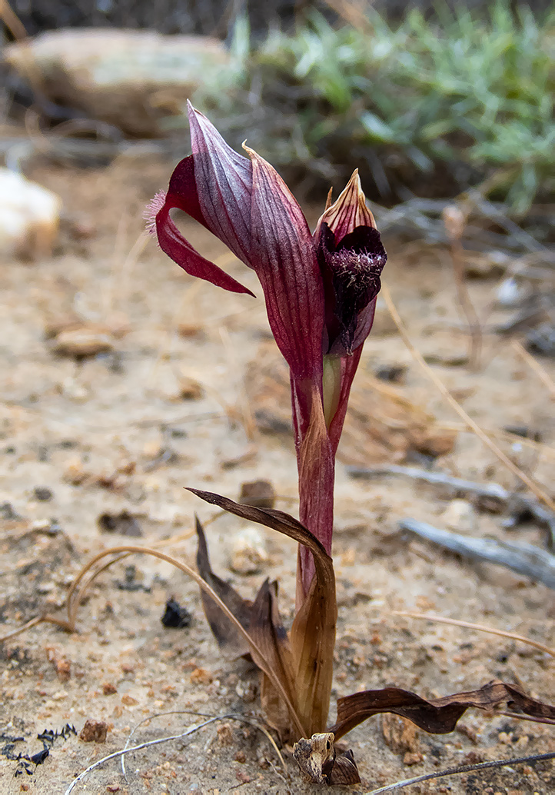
The span of the blurred rock at x=83, y=342 along its longest direction is 0.03 m.
Edge to edge, the small pebble at x=248, y=552 spans 0.01 m.
Of the pair the reddish flower stalk at x=292, y=290 and the blurred rock at x=83, y=342, the one farther out is the blurred rock.
For the withered leaf at x=307, y=617 versus the small pebble at x=248, y=552, closer to the camera is the withered leaf.
To grasp the reddish flower stalk at x=292, y=290, the gripper must open about 0.04 m.
